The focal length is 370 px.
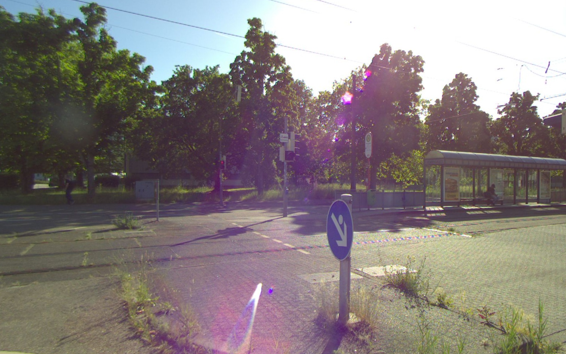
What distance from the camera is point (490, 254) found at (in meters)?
6.93

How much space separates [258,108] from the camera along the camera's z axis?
1064 inches

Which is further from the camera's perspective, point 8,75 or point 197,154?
point 197,154

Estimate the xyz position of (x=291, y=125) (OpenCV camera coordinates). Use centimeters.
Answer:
(63, -362, 2726)

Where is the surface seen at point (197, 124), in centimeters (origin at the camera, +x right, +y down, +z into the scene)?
(-648, -389, 2903)

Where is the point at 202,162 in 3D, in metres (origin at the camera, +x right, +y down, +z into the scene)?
(-6.82, -1.22, 32.32)

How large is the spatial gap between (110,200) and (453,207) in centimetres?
2028

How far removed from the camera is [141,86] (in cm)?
2376

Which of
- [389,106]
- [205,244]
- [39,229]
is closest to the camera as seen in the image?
[205,244]

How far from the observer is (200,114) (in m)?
28.8

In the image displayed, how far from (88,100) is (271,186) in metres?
16.4

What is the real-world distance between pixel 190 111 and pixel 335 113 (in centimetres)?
1732

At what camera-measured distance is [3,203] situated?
71.2 ft

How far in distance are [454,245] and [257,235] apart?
15.5ft

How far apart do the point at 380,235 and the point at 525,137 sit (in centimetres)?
4589

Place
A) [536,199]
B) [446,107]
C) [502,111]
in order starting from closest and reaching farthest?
[536,199], [446,107], [502,111]

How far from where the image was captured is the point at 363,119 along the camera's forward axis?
32968 mm

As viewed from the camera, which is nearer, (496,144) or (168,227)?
(168,227)

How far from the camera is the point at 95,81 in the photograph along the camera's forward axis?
86.9 feet

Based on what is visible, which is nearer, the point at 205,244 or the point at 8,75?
the point at 205,244

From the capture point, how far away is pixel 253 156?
36456 millimetres

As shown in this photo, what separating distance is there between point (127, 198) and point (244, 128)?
9966mm

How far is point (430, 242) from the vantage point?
835cm
